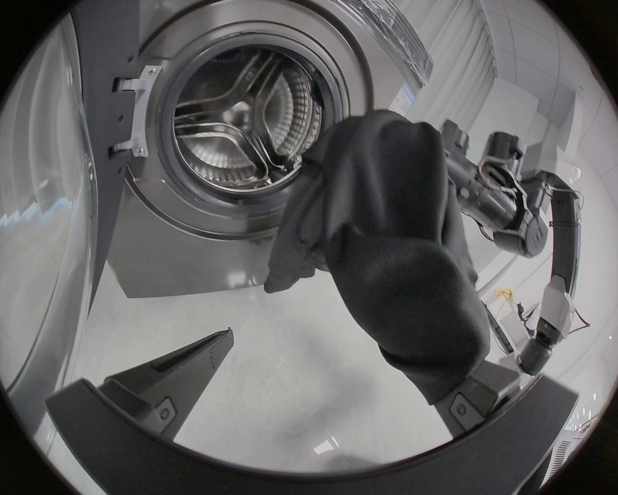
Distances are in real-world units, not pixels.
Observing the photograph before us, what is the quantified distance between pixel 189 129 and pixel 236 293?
53.8cm

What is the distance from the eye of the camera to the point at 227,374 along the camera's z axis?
1.098ft

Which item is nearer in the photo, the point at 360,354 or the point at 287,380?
the point at 287,380

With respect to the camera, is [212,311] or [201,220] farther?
[212,311]

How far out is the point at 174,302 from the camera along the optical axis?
39.6 centimetres

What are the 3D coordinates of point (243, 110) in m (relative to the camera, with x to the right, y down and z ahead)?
(-0.197, -0.410, 0.393)

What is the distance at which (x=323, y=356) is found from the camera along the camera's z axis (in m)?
0.488

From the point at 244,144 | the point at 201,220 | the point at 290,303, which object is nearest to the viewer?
the point at 201,220

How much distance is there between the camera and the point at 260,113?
1.382 ft

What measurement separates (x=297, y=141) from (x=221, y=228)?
42.9cm

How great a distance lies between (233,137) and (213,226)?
32.9 cm

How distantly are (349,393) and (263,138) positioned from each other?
880 millimetres

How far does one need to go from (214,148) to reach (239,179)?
14.2cm

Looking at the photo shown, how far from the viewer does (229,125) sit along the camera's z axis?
40.6cm

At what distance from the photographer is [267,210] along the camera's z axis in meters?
0.359

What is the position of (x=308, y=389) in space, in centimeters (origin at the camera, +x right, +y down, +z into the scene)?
(0.0, 40.8, 39.2)

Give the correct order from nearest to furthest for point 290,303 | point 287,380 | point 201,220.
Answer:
point 201,220 < point 287,380 < point 290,303

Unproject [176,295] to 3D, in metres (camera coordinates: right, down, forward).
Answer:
(-0.385, 0.140, 0.399)

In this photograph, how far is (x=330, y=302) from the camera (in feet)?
2.252

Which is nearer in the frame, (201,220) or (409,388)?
(201,220)

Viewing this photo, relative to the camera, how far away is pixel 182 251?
1.044 ft

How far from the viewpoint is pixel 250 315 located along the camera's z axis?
0.493m

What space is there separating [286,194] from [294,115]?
0.347 meters
